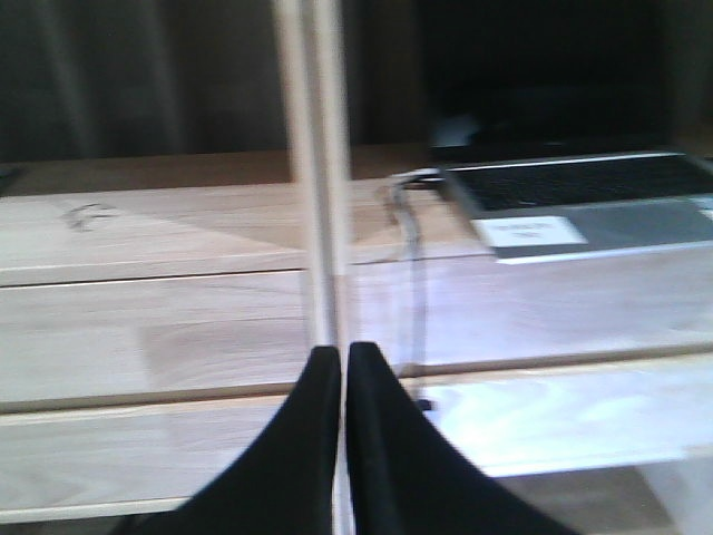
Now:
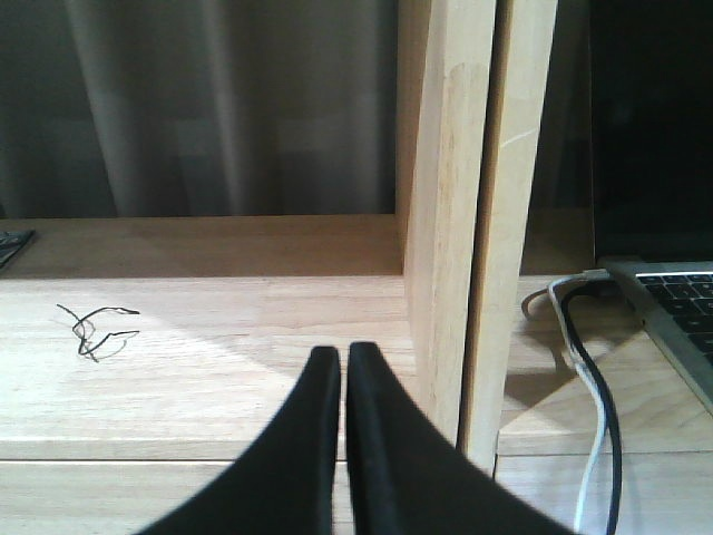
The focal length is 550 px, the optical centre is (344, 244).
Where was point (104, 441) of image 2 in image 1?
[100, 265]
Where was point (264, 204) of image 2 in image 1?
[200, 149]
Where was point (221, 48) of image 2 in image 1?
[159, 25]
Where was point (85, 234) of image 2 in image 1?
[59, 169]
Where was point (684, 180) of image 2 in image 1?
[485, 109]
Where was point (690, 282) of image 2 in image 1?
[484, 173]
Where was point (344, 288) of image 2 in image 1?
[259, 189]
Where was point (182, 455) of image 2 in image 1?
[151, 272]
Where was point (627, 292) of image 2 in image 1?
[442, 179]
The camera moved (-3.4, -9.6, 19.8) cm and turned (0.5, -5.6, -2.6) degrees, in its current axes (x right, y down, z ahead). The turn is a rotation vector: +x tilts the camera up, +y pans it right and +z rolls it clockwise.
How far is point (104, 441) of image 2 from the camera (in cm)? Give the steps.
In image 1: (100, 265)
Lens distortion: small
With the camera's turn undone = (100, 265) rotated by (-0.5, 5.6, 2.6) degrees = (161, 259)
Parallax in y = 259 - 441 = -182 px
Pixels from centre = 259 - 244 = 15 px
Depth = (focal length * move down - pixels from centre * move ahead) / parallax = (550 * (-9.6) - 15 * 19.8) / (-182) = (-5280 - 297) / (-182) = -5577 / (-182) = 30.6 cm
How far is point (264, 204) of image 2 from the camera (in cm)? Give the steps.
In image 1: (200, 149)
Lens distortion: small
With the camera's turn undone = (200, 149) rotated by (-0.5, 5.6, 2.6) degrees = (261, 151)
Parallax in y = 151 - 204 = -53 px
Pixels from centre = 151 - 244 = -93 px
Depth = (focal length * move down - pixels from centre * move ahead) / parallax = (550 * (-9.6) - (-93) * 19.8) / (-53) = (-5280 - (-1841.4)) / (-53) = -3438.6 / (-53) = 64.9 cm
